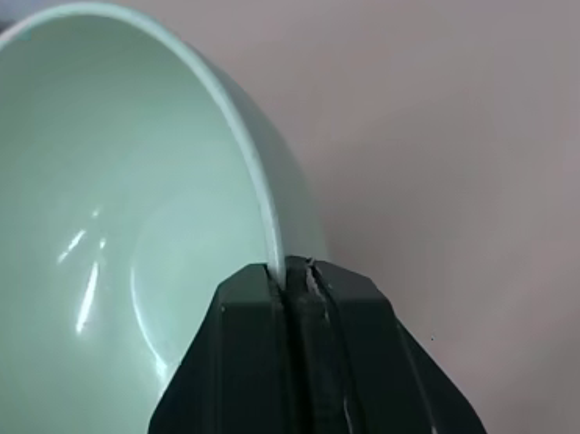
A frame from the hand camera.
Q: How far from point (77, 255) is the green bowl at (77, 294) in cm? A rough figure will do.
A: Straight-line distance, the green bowl at (77, 294) to point (77, 255): 1 cm.
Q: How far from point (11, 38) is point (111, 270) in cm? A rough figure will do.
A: Straight-line distance, point (111, 270) to point (11, 38): 7 cm.
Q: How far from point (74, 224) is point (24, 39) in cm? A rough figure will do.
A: Straight-line distance, point (24, 39) to point (74, 224): 6 cm.
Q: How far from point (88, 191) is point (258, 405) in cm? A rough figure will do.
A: Straight-line distance, point (258, 405) to point (88, 191): 12 cm.
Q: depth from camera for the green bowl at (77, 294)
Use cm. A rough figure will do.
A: From the lens, the green bowl at (77, 294) is about 18 cm away.
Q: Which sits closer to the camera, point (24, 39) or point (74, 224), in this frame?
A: In the comparison between point (24, 39) and point (74, 224), the closer to the camera is point (24, 39).
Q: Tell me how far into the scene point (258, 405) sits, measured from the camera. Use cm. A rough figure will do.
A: The range from the camera to point (258, 405) is 6 cm.
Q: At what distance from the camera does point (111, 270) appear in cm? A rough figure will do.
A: In this image, the depth of point (111, 270) is roughly 18 cm.
